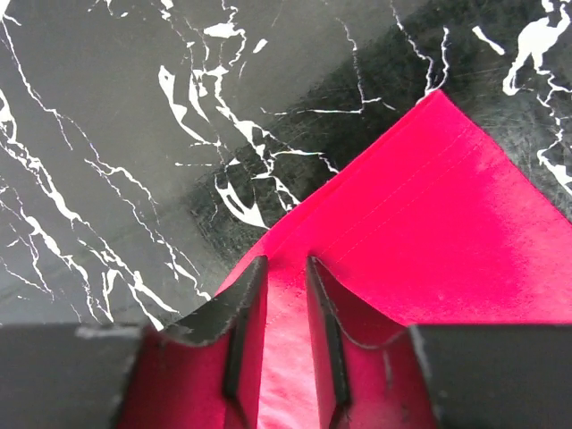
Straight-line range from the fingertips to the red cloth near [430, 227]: 60 millimeters.
